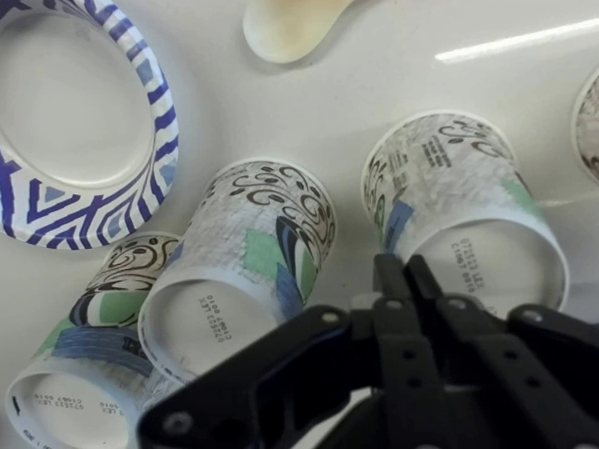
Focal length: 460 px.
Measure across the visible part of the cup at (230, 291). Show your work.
Actual size ~ 13.2 cm
Edges: (182, 381), (299, 167)
Apparent size = sqrt((299 - 182)**2 + (381 - 167)**2) = 244 px
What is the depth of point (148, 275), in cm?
26.5
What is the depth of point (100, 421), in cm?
22.7
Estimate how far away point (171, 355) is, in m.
0.197
